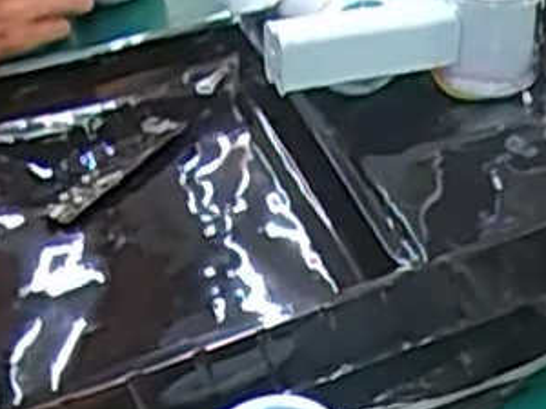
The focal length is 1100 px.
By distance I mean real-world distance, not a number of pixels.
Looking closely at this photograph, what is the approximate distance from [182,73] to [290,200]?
0.140 meters

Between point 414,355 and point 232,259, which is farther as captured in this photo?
point 232,259

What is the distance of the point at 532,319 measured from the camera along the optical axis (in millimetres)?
439

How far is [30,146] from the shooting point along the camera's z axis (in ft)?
2.057

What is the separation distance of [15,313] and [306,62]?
0.184 metres

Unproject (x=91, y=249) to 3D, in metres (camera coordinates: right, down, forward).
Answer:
(-0.085, 0.022, 0.545)

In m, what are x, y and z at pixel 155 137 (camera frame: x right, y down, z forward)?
(-0.061, -0.035, 0.604)

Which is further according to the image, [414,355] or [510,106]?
[510,106]

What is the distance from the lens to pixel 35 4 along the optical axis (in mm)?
794

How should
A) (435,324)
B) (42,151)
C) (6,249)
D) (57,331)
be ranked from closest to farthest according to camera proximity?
(435,324), (57,331), (6,249), (42,151)

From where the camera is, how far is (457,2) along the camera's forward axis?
57.7 cm

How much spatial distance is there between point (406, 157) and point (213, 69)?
144 mm

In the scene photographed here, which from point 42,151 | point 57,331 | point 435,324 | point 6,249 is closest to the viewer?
point 435,324

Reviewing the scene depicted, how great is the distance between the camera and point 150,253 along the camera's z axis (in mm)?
543

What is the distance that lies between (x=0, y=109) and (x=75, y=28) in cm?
23.3

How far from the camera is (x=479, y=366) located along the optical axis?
444 mm

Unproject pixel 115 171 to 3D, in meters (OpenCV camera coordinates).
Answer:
(-0.079, -0.016, 0.581)

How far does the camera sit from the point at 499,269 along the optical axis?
0.432 meters

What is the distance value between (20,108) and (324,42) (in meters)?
0.176

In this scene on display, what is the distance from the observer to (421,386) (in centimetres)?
43.9

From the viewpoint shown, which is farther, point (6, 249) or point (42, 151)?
point (42, 151)

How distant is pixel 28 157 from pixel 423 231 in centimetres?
23.2

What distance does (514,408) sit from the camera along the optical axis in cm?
45.3
